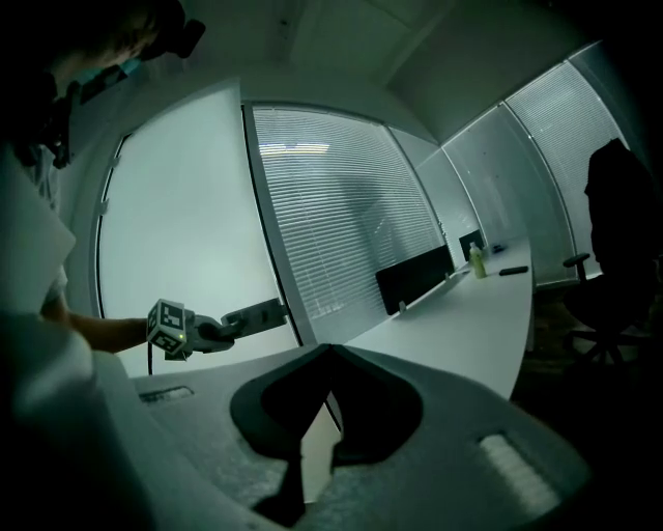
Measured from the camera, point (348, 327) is 680 mm away.
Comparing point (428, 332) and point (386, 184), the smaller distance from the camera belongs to point (428, 332).
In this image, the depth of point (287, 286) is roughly 592 mm.
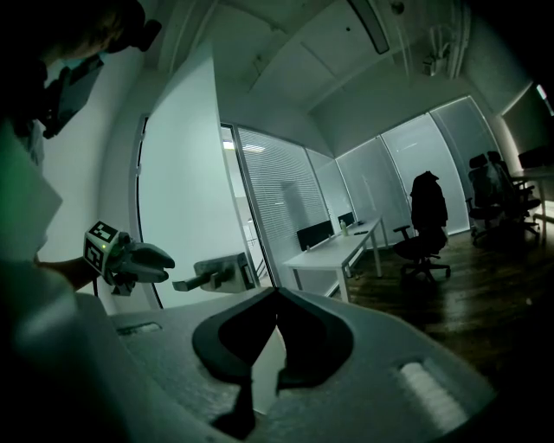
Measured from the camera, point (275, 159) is 1502 mm away.
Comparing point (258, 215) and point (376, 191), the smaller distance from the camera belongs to point (258, 215).
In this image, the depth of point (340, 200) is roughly 2345 mm.
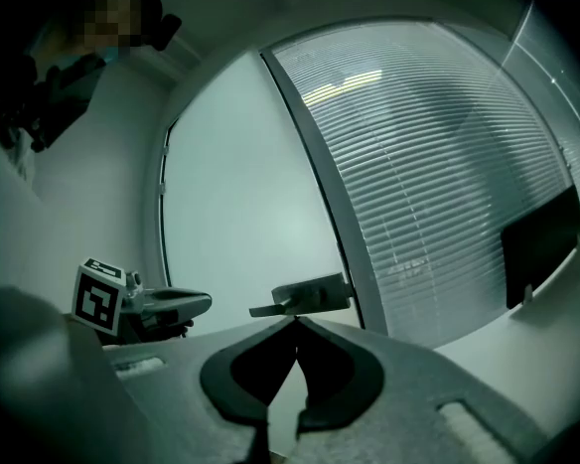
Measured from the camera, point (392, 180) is 333 mm away.
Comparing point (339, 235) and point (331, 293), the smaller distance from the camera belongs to point (331, 293).
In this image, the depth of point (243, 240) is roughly 487 mm.
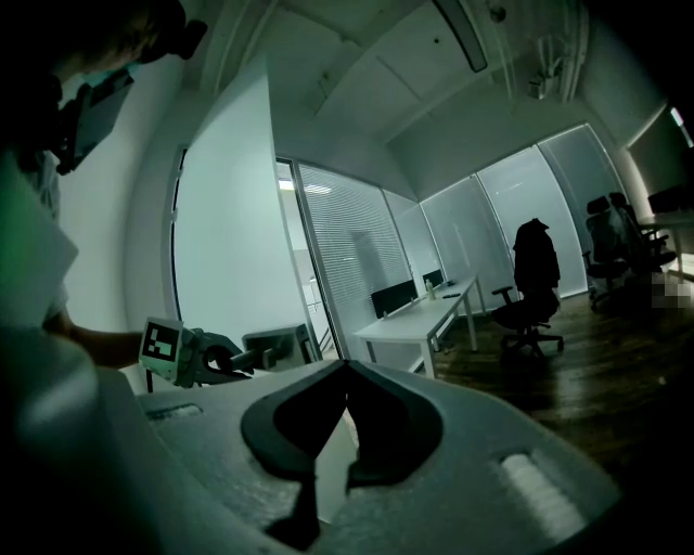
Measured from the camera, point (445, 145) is 2074 mm away.
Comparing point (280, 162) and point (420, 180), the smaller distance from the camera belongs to point (280, 162).
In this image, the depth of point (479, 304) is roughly 2308 mm.
